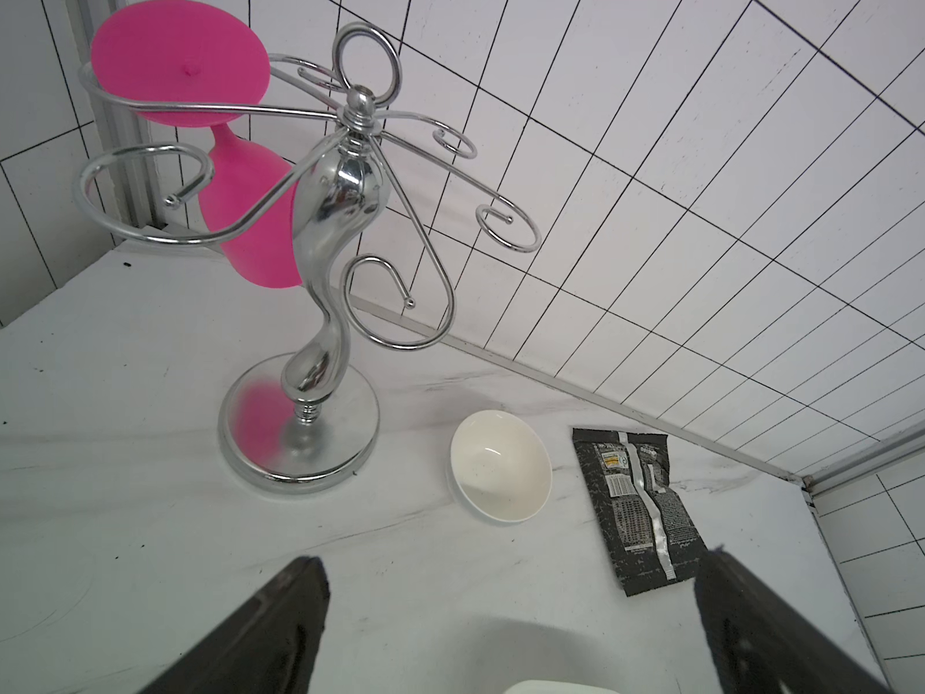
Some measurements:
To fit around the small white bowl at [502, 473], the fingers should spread 12.0 centimetres.
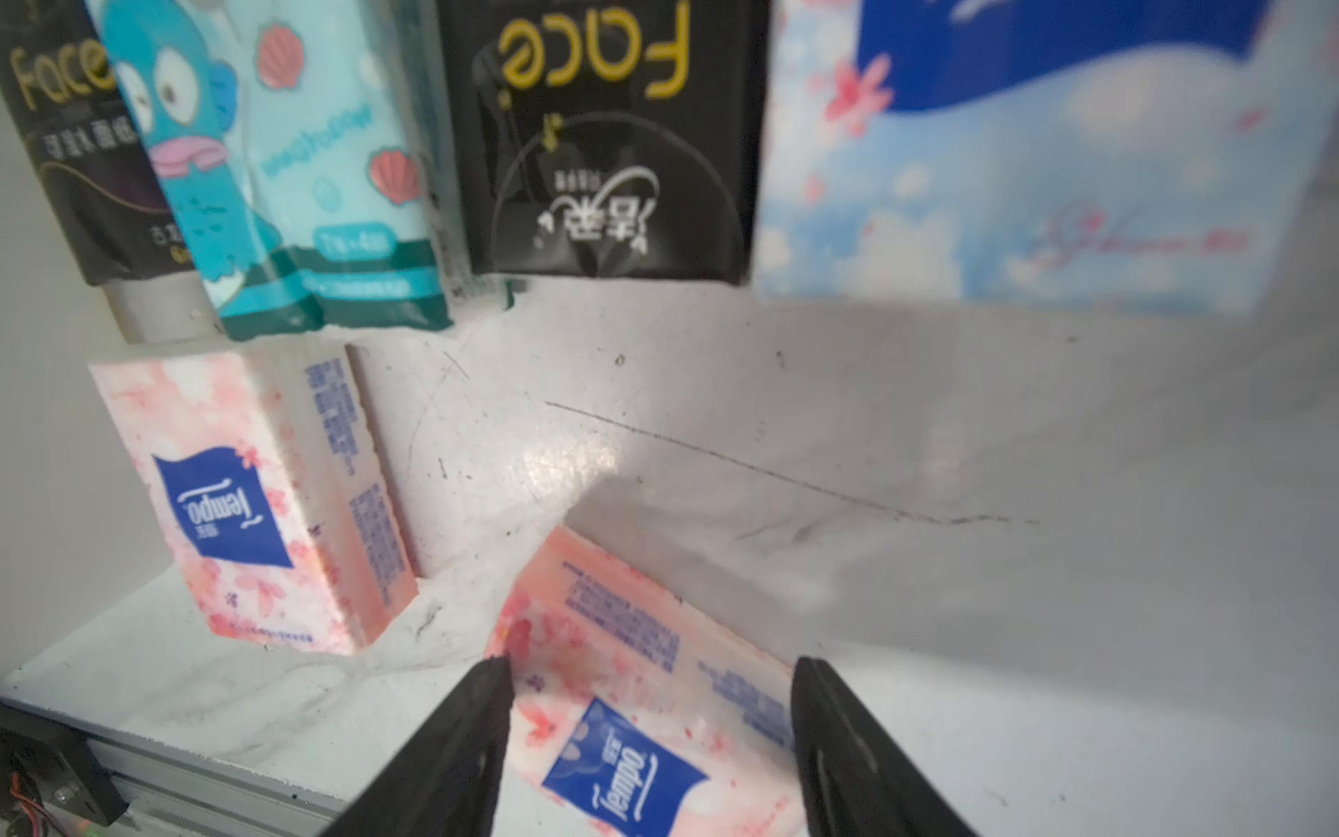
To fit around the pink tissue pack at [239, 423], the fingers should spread 5.6 centimetres.
